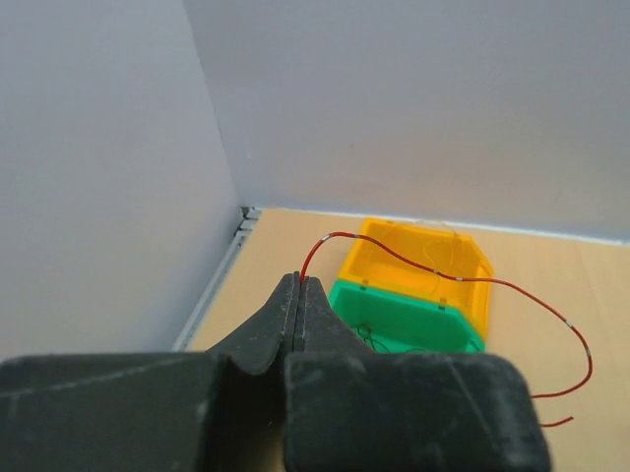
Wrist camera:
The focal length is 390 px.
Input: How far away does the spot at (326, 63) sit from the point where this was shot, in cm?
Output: 50.5 centimetres
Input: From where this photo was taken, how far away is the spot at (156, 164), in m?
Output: 0.477 metres
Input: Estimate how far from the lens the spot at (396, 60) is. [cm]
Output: 48.1 centimetres
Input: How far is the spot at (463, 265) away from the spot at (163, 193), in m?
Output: 0.403 metres
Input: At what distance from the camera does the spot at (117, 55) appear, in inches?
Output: 15.7 inches
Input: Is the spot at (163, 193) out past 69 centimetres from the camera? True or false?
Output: False
